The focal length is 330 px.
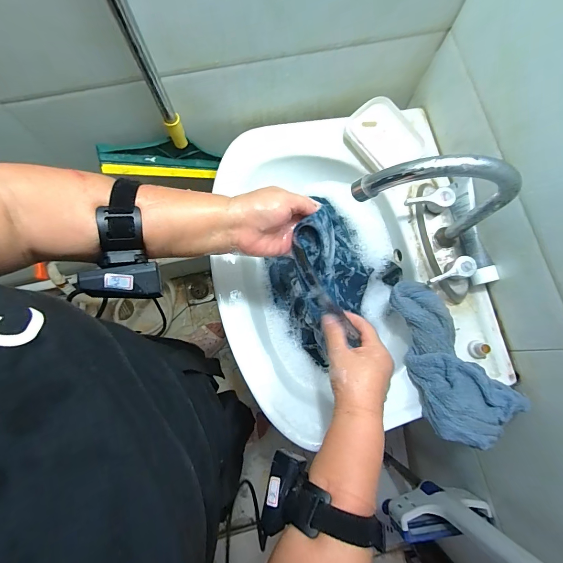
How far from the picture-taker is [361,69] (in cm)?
47.6

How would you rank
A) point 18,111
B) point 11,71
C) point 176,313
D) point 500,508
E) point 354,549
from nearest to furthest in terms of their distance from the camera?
1. point 354,549
2. point 11,71
3. point 18,111
4. point 500,508
5. point 176,313

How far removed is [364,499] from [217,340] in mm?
923

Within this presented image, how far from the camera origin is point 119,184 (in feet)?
0.980

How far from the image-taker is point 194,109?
1.567 ft

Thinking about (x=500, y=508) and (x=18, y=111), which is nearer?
(x=18, y=111)

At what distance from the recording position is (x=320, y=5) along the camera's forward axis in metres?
0.377

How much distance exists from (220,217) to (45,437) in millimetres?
218

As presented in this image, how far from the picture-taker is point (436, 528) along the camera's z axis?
1.939ft

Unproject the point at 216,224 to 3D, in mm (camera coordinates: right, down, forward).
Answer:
(-63, -56, 323)

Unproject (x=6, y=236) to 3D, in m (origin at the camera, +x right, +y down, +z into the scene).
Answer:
(-0.210, -0.034, 0.252)

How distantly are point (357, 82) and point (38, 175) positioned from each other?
0.440m

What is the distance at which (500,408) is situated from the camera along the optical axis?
407 millimetres

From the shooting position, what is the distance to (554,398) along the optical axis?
16.13 inches

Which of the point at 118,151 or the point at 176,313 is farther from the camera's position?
the point at 176,313

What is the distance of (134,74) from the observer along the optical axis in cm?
40.7

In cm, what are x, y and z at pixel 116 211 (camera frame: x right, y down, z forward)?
(-14.3, -6.1, 28.6)

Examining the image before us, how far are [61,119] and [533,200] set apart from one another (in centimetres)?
59.6

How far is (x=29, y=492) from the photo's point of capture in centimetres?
15.6

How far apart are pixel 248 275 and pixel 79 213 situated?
276 mm

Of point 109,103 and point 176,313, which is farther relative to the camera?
point 176,313

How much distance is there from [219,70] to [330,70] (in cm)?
15.5

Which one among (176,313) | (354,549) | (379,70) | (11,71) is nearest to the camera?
(354,549)
